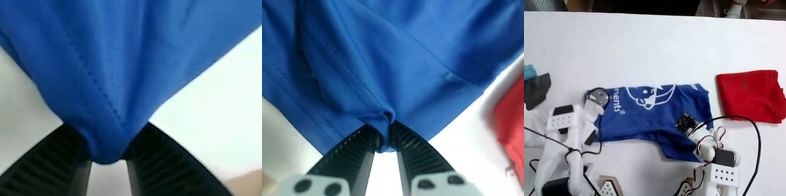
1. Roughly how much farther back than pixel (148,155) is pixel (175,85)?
roughly 0.9 inches
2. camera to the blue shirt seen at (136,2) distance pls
roughly 4.5 inches
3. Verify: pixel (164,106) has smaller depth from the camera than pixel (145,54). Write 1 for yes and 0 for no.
0
